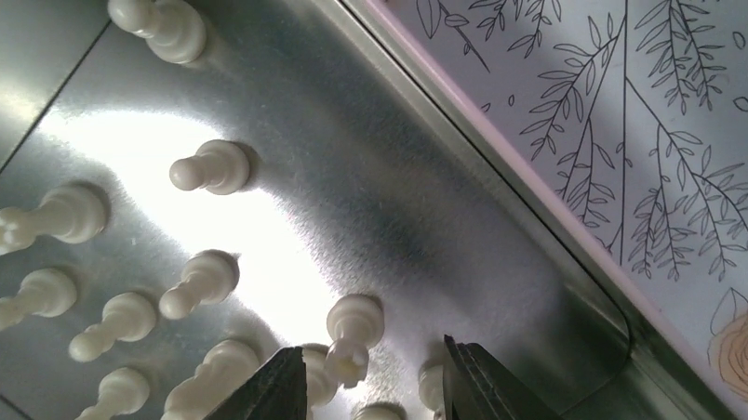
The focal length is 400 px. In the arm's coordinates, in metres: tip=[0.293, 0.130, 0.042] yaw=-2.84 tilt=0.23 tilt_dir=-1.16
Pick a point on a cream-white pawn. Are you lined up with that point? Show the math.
Cream-white pawn: at (46, 297)
Going straight down, the gripper lands at: (386, 315)
Error right in the image ≈ -0.106 m
Error up in the image ≈ 0.007 m
Image right, in the arm's axes = (cos(yaw), sin(yaw)) = (cos(-2.84), sin(-2.84)) = (-0.955, -0.297)
Image up, in the arm's axes = (-sin(yaw), cos(yaw)) = (0.297, -0.955)
Move = error right · image right + error up · image up = -0.106 · (-0.955, -0.297) + 0.007 · (0.297, -0.955) = (0.103, 0.025) m
New position = tip + move = (0.293, 0.130) + (0.103, 0.025) = (0.396, 0.155) m
Distance to move = √(0.103² + 0.025²) = 0.106 m
Lined up (within 0.02 m)? 0.106 ≥ 0.02, so no
